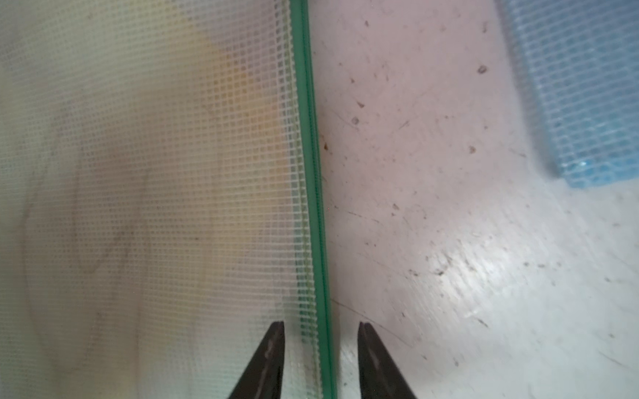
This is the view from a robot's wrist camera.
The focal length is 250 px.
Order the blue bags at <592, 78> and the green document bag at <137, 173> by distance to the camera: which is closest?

The blue bags.

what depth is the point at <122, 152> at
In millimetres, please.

Approximately 118 mm.

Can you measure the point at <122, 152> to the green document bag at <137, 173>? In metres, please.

Approximately 0.012 m.

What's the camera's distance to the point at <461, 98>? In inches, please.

Approximately 3.5 in.

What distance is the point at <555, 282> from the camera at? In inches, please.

Approximately 3.5 in.

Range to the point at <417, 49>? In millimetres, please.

Approximately 91 mm.

